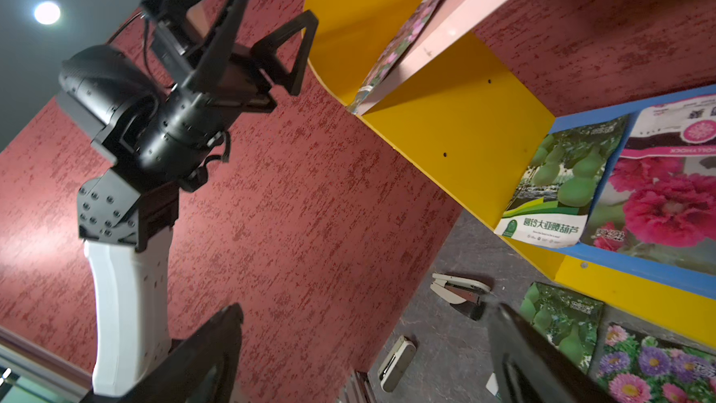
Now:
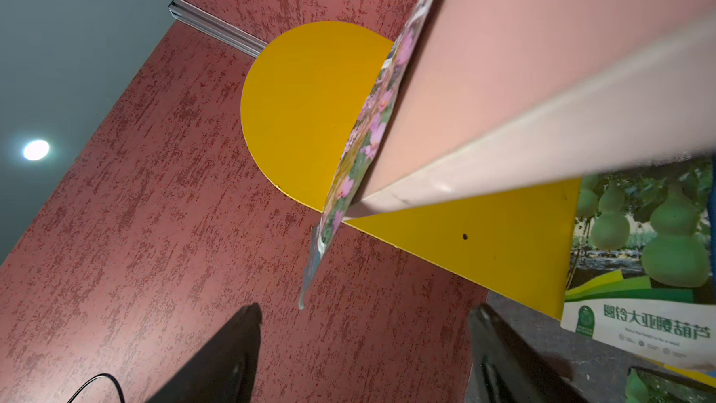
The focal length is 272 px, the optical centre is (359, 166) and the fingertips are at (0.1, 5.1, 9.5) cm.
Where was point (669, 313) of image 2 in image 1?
[561, 220]
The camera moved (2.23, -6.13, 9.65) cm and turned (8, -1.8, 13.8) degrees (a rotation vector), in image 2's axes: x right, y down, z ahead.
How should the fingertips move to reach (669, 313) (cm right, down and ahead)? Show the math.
In image 1: (561, 220)
Lens distortion: small
With the camera's turn undone = (561, 220) rotated by (-8, 1.8, -13.8) degrees = (592, 208)
Shift in y = 208 − 313 = -105 px
Pixels from centre = 208 − 166 = 42 px
Depth = (focal length × move down − pixels from centre × move ahead) / shift = (272 × (-6.13) − 42 × 9.65) / (-105) = (-1667.36 − 405.3) / (-105) = -2072.66 / (-105) = 19.7 cm
Right of the camera ≈ 22.5 cm
Down from the camera ≈ 9.9 cm
Offset = (right, down, depth) − fingertips = (22.5, 9.9, 19.7) − (0.1, 5.1, 9.5) = (22.4, 4.8, 10.2) cm
If I closed now, would that point be between the fingertips? no
